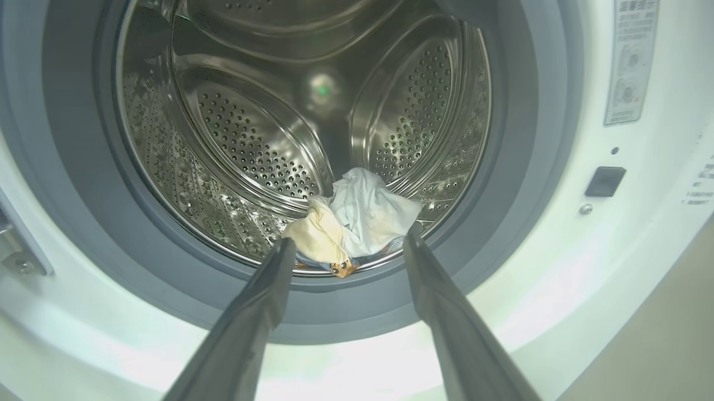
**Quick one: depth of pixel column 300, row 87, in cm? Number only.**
42.5

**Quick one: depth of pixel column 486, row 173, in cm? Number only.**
19.9

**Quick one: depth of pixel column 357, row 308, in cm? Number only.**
23.8

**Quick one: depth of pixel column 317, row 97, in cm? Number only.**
43.6

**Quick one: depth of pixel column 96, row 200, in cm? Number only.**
16.3

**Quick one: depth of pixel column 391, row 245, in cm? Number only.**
29.8

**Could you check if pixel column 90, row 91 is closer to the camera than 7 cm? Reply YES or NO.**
NO.

